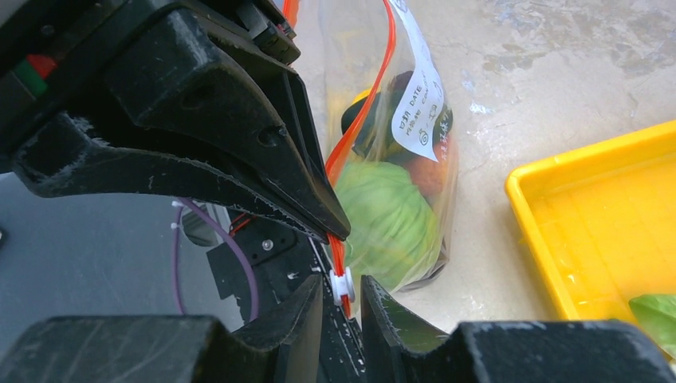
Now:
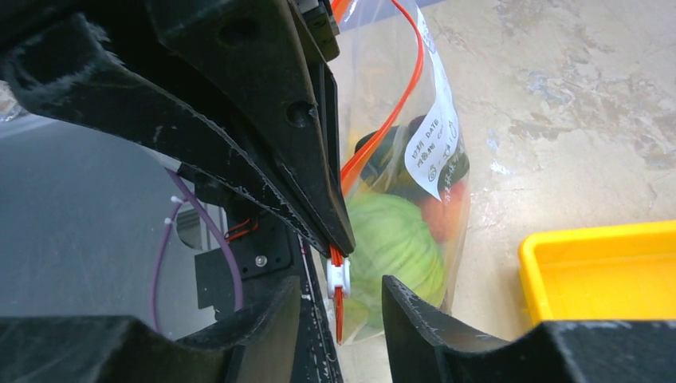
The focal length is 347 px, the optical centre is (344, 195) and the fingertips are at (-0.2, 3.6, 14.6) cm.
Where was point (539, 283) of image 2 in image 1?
[528, 215]
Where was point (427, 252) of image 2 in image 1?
[419, 214]
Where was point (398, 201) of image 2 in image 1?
[387, 169]
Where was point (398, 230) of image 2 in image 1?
[389, 201]
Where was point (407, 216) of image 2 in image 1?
[397, 184]
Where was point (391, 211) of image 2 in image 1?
[381, 182]
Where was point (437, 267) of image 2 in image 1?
[430, 226]
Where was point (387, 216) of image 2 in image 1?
[376, 188]
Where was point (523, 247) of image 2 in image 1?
[508, 184]
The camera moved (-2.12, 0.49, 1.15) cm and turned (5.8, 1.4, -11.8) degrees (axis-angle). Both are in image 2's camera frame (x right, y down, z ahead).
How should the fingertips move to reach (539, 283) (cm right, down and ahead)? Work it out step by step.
In image 1: (528, 215)
Lens distortion: small
Without the rotation = (528, 215) rotated by (-5.8, -1.4, 11.8) degrees = (509, 287)
Disparity in x = 509 − 539 = -30 px
Pixels from centre = 509 − 344 = 165 px
Depth = (focal length × move right − pixels from centre × move ahead) / disparity = (347 × (-2.12) − 165 × 1.15) / (-30) = (-735.64 − 189.75) / (-30) = -925.39 / (-30) = 30.8 cm
Right of the camera ≈ 17.5 cm
Down from the camera ≈ 7.9 cm
Offset = (right, down, depth) − fingertips = (17.5, 7.9, 30.8) − (-0.2, 3.6, 14.6) = (17.7, 4.3, 16.2) cm
Between the fingers? no
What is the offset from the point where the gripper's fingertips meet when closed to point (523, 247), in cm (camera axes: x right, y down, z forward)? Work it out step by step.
In image 1: (508, 184)
Lens distortion: small
Without the rotation = (508, 184) rotated by (-5.8, -1.4, 11.8) degrees = (494, 252)
Disparity in x = 494 − 523 = -29 px
Pixels from centre = 494 − 344 = 150 px
Depth = (focal length × move right − pixels from centre × move ahead) / disparity = (347 × (-2.12) − 150 × 1.15) / (-29) = (-735.64 − 172.5) / (-29) = -908.14 / (-29) = 31.3 cm
Right of the camera ≈ 16.3 cm
Down from the camera ≈ 4.7 cm
Offset = (right, down, depth) − fingertips = (16.3, 4.7, 31.3) − (-0.2, 3.6, 14.6) = (16.5, 1.1, 16.7) cm
Between the fingers? no
